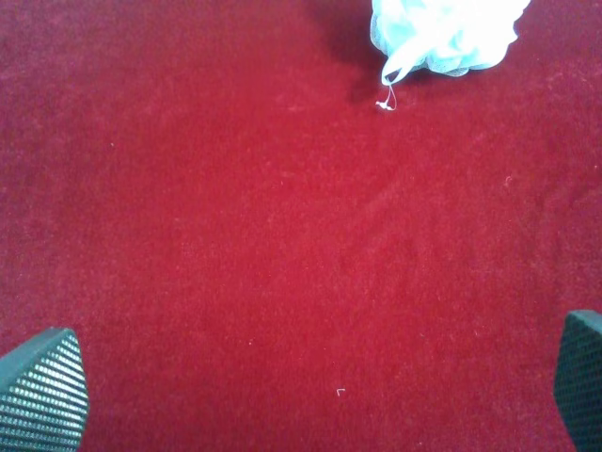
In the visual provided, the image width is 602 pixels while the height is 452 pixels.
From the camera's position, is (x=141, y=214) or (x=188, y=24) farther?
(x=188, y=24)

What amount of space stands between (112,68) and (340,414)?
357 millimetres

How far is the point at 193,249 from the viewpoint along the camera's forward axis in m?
0.41

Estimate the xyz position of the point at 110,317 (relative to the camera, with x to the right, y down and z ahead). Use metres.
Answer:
(-0.128, 0.060, 0.382)

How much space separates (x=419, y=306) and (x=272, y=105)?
0.21 metres

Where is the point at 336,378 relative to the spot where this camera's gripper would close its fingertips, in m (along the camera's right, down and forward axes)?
(0.017, 0.067, 0.243)

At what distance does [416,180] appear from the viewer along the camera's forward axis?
17.76 inches

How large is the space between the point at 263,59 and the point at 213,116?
0.266ft

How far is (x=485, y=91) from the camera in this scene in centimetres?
50.6

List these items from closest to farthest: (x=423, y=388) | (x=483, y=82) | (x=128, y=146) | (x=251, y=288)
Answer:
(x=423, y=388) → (x=251, y=288) → (x=128, y=146) → (x=483, y=82)

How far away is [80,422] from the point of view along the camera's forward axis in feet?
0.39

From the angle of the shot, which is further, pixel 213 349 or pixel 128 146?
pixel 128 146

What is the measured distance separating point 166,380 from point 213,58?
11.66 inches

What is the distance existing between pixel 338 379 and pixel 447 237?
0.445 ft

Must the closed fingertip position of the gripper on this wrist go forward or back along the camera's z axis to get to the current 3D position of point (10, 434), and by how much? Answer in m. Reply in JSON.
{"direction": "back", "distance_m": 0.027}

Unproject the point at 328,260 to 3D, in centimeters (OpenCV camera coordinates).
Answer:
(1.8, 2.3, 40.9)

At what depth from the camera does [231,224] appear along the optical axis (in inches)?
16.70

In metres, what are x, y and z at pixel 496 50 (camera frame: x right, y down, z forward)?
(0.163, -0.151, 0.492)

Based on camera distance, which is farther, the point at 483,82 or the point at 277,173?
the point at 483,82

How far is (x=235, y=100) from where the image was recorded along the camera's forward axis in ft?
1.62

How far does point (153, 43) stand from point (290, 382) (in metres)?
0.34

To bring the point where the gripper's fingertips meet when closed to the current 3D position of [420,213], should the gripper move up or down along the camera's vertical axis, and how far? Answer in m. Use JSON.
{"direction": "up", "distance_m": 0.039}

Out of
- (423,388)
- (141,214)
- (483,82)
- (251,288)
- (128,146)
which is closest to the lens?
(423,388)

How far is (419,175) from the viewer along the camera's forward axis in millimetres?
453

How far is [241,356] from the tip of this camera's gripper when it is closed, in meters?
0.26

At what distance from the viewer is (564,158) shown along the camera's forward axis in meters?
0.47

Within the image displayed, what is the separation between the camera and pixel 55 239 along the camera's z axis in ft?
1.36
